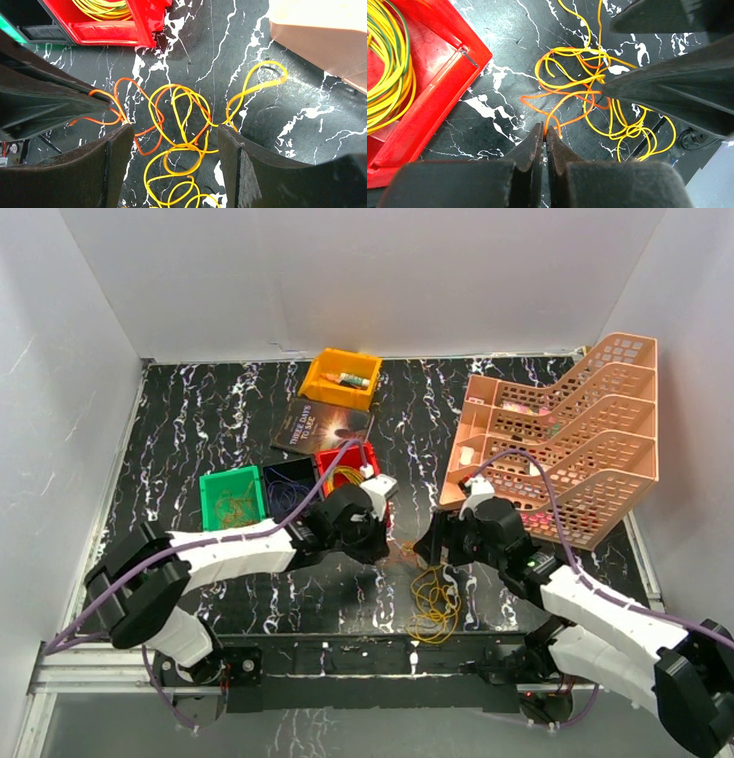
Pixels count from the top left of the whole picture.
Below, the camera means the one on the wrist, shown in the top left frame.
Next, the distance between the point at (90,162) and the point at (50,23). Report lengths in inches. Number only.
12.9
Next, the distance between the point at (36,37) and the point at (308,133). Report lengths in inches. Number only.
14.4
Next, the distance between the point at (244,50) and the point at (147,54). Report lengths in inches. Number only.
4.5
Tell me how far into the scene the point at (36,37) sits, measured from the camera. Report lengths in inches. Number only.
10.8
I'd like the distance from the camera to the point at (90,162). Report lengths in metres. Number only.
0.081
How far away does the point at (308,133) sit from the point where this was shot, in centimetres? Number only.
15.8
